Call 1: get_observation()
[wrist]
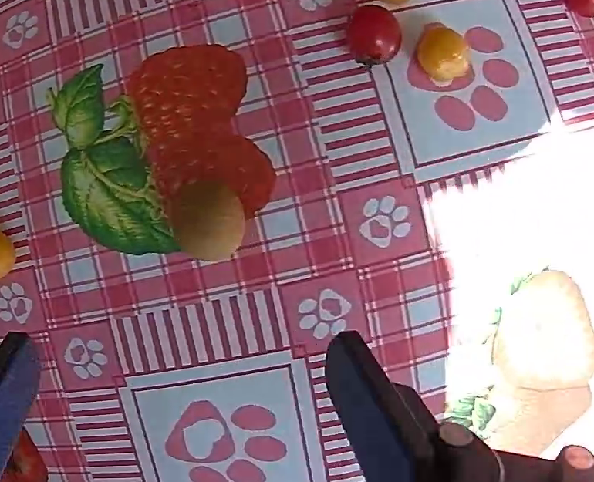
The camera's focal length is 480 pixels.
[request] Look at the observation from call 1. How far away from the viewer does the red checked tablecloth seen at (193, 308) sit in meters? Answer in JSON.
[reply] {"estimate_m": 0.174}
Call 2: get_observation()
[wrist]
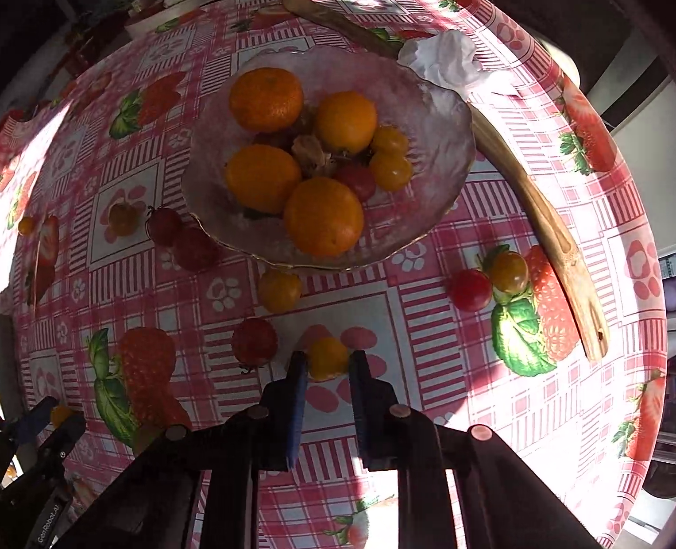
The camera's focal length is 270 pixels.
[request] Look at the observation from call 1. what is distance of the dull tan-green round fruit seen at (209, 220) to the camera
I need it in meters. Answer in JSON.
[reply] {"estimate_m": 0.153}
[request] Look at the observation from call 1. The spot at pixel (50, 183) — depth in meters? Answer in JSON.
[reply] {"estimate_m": 0.172}
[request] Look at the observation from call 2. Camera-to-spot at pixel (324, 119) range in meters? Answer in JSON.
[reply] {"estimate_m": 0.119}
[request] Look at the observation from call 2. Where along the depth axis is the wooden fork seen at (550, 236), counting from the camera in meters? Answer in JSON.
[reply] {"estimate_m": 0.130}
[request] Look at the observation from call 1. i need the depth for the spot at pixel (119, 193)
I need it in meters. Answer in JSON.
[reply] {"estimate_m": 0.172}
